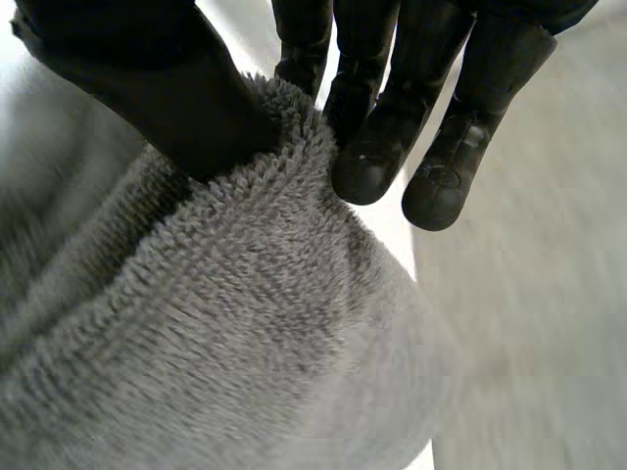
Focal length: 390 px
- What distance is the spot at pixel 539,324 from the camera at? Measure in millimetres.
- around 553 millimetres
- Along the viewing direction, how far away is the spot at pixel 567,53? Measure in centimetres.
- around 69.5 centimetres
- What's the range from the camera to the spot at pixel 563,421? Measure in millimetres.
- around 496 millimetres
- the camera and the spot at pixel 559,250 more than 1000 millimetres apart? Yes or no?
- no
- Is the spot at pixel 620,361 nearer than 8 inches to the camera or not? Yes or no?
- no
